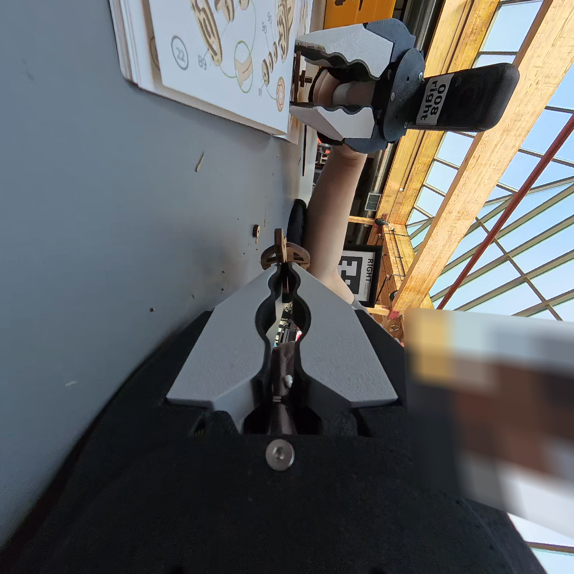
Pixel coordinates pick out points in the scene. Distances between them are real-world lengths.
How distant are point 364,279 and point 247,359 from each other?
0.932m

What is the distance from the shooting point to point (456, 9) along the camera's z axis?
461.9 cm

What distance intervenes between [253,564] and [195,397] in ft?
0.119

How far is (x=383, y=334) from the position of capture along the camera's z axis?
0.277ft

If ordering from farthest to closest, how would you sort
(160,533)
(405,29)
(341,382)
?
(405,29)
(341,382)
(160,533)

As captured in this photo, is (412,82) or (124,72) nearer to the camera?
(124,72)

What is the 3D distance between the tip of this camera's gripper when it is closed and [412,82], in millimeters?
239

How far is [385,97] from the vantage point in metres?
0.231

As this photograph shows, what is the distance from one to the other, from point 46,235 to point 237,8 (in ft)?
0.328

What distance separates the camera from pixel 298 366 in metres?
0.074

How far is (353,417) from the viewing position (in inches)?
2.37

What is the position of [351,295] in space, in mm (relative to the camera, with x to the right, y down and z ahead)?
(136, 17, 507)

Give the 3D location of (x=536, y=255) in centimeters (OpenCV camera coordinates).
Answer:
(505.4, -63.4, 488.5)

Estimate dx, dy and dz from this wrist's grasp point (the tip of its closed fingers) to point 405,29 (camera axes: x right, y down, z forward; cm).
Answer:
(10.3, -20.8, 5.5)

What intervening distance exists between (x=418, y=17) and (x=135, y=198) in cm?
777.8

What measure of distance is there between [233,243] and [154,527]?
12.3 centimetres

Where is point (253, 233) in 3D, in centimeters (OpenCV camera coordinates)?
(-2.5, -4.0, 18.1)

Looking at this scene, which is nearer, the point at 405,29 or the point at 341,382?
the point at 341,382

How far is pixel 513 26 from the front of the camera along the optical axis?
14.432 feet

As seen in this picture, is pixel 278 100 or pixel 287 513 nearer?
pixel 287 513

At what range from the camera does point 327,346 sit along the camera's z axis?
0.080 meters

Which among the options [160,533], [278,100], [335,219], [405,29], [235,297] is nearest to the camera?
[160,533]

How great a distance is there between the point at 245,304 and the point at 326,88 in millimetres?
279

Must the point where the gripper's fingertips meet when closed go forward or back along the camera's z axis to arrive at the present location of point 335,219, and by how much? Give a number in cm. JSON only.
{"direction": "forward", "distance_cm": 23.9}

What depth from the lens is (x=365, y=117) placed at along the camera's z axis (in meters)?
0.228

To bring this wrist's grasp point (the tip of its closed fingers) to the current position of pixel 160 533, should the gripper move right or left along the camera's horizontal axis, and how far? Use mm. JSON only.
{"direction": "left", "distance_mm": 21}

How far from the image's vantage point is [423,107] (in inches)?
9.96
